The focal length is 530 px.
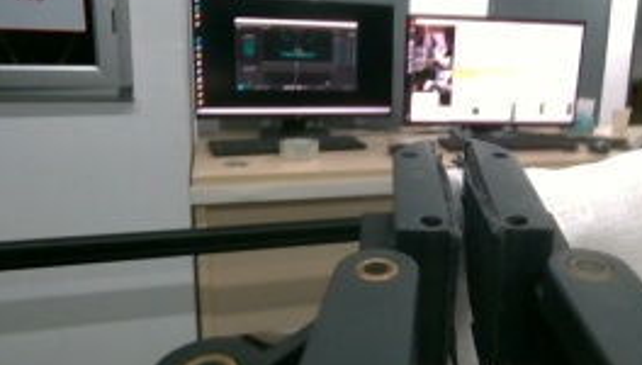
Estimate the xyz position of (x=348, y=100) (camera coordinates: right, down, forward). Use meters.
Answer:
(0.093, -0.261, 1.684)

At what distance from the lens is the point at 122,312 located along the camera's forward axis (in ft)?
4.176

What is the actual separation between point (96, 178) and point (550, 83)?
1383 mm

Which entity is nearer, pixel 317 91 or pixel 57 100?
pixel 57 100

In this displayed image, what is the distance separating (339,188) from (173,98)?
419mm

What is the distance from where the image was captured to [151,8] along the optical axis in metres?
1.123

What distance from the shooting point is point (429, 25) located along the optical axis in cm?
162.0

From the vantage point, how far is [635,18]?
527.2 centimetres

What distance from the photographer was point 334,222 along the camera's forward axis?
3.275 feet

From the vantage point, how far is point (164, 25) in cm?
113.6

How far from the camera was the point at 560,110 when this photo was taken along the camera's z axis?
171.9cm

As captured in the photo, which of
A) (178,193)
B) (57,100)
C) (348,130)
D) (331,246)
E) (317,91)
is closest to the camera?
(57,100)

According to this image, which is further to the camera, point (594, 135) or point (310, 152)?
point (594, 135)

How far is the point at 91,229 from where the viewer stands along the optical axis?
3.974ft

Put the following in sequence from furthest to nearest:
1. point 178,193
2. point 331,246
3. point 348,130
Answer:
point 348,130 > point 331,246 > point 178,193

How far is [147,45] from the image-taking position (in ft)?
3.736

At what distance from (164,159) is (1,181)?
1.006 ft

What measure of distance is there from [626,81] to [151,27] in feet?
19.049

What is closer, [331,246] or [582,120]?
[331,246]

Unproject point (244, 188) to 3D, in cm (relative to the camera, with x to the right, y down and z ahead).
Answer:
(-16.8, 1.2, 123.7)

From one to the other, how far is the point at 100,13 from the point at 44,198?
1.307 feet

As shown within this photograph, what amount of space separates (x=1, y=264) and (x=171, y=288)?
427 mm

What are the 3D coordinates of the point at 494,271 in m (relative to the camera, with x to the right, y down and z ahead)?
(0.026, 0.013, 0.076)
